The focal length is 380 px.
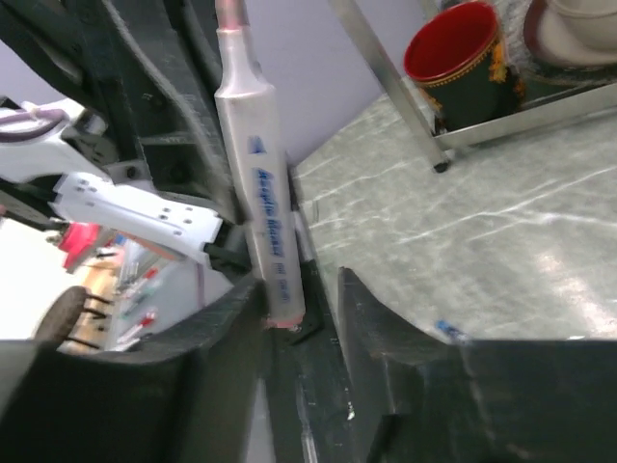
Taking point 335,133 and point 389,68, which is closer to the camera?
point 389,68

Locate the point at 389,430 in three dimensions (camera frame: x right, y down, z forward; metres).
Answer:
(0.012, 0.033, 0.062)

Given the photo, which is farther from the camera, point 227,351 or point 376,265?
point 376,265

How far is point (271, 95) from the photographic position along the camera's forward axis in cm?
9.2

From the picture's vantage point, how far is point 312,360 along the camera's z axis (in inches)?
18.31

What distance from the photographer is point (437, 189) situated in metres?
0.486

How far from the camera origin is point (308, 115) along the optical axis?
0.708 m

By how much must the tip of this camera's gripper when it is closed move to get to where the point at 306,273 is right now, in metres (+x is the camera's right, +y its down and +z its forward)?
(-0.009, 0.045, 0.403)

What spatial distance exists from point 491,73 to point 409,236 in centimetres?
20.2

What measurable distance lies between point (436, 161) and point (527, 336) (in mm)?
245

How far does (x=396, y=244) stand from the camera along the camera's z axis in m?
0.483

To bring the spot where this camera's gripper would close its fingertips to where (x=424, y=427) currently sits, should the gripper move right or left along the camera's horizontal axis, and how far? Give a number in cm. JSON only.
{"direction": "right", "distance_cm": 1.9}

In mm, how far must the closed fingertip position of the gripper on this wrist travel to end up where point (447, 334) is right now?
280

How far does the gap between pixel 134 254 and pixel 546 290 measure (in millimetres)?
999

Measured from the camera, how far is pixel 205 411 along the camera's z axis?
72 mm

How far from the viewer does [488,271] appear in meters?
0.388

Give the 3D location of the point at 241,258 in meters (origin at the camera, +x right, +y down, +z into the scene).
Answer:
(-0.088, 0.034, 0.450)

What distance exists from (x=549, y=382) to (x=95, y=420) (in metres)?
0.047

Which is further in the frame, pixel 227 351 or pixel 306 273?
pixel 306 273

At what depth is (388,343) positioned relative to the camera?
0.247 feet

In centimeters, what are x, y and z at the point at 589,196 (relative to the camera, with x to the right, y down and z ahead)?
(26.4, -3.2, 36.2)

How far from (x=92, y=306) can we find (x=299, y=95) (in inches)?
66.45

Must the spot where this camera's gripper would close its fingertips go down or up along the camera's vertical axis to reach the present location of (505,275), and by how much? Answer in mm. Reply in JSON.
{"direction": "down", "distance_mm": 27}

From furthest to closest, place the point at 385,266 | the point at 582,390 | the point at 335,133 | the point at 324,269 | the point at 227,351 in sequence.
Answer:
1. the point at 335,133
2. the point at 324,269
3. the point at 385,266
4. the point at 227,351
5. the point at 582,390

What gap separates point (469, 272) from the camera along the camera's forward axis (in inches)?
15.77

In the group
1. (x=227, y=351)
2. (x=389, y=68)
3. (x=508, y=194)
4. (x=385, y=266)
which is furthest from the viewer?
(x=385, y=266)
